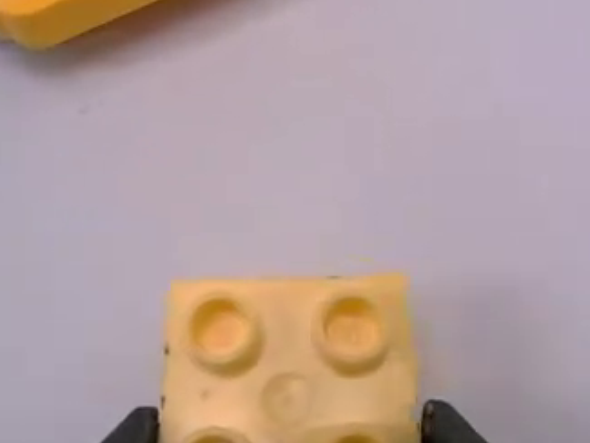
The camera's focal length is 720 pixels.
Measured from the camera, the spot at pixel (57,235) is 4.7 in away.
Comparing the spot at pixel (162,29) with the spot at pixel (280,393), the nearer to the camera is the spot at pixel (280,393).
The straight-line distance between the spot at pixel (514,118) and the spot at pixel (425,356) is 1.8 in.
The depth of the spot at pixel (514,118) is 4.9 in.
